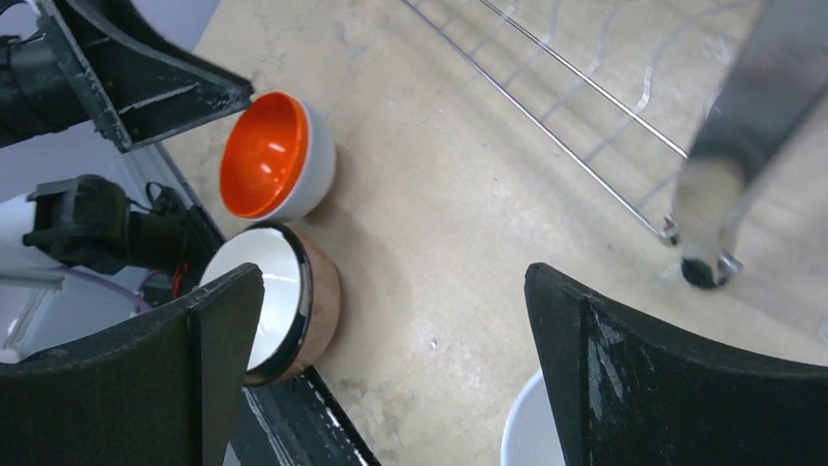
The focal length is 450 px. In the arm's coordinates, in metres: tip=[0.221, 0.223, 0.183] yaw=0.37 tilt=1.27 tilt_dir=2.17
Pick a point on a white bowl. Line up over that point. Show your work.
White bowl: at (531, 442)
Going straight down, the gripper lands at: (557, 313)
Error right in the image ≈ 0.005 m (measured parallel to the ground, though from here the point appears left of the landing spot)
Error up in the image ≈ -0.064 m
Image right, in the arm's axes = (cos(yaw), sin(yaw)) = (cos(0.37), sin(0.37)) = (0.932, 0.362)
Image up, in the arm's axes = (-sin(yaw), cos(yaw)) = (-0.362, 0.932)
Move = error right · image right + error up · image up = 0.005 · (0.932, 0.362) + (-0.064) · (-0.362, 0.932) = (0.028, -0.058) m
New position = tip + move = (0.221, 0.223) + (0.028, -0.058) = (0.249, 0.165) m
Distance to move = √(0.028² + (-0.058)²) = 0.064 m
Lined up before moving (within 0.02 m)? 0.064 ≥ 0.02, so no
